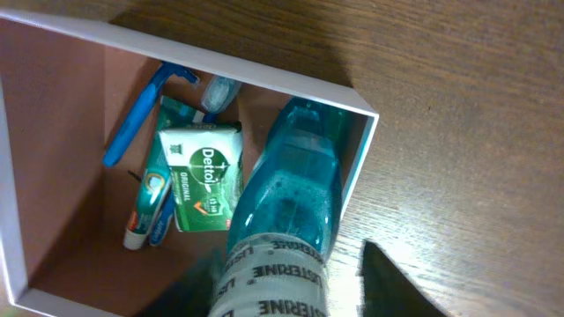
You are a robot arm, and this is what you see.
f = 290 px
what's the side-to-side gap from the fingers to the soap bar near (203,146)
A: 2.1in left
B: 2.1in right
A: 2.1in left
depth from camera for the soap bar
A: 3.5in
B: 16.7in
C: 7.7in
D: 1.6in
C: 7.7in
